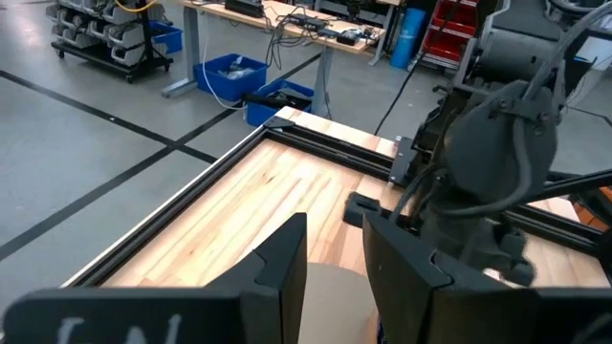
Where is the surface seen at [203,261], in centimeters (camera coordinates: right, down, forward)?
(-15.4, 12.7, 45.2)

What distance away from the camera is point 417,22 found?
3710 mm

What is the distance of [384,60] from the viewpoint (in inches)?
169.54

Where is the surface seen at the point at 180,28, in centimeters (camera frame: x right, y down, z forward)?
(-142.0, -162.4, 340.0)

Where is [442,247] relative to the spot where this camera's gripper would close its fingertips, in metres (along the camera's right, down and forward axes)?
(0.094, 0.037, 0.130)

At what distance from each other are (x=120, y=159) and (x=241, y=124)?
870 mm

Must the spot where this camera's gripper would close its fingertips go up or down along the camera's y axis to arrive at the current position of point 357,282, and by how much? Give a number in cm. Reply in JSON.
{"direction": "down", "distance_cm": 14.2}

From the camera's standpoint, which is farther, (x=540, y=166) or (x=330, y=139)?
(x=330, y=139)

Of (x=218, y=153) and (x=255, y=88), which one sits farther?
(x=255, y=88)

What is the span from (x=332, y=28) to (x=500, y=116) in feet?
6.34

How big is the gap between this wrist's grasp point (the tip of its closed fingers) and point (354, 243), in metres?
0.43

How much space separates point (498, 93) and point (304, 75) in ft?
10.86

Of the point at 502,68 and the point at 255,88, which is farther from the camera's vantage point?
the point at 255,88

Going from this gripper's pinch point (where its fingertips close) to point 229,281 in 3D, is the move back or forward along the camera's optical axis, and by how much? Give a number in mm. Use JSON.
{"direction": "back", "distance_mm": 48}

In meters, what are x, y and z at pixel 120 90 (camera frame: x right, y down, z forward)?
(-1.556, -0.698, 2.534)

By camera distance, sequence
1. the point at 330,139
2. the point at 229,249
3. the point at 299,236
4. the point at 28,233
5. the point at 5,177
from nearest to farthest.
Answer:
1. the point at 299,236
2. the point at 229,249
3. the point at 330,139
4. the point at 28,233
5. the point at 5,177

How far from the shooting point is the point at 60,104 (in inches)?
88.16

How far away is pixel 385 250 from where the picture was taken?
8.1 centimetres

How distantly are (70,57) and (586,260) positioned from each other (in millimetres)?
3793

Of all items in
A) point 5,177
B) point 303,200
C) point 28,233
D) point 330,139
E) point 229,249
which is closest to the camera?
point 229,249

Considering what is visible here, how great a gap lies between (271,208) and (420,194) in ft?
1.06

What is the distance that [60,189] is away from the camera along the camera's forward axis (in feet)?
5.28

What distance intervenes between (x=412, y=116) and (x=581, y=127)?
2134mm

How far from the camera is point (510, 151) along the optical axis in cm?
19.9

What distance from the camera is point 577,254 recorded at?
1.940 ft

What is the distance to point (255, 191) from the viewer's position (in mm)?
588

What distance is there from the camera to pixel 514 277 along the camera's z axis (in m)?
0.27
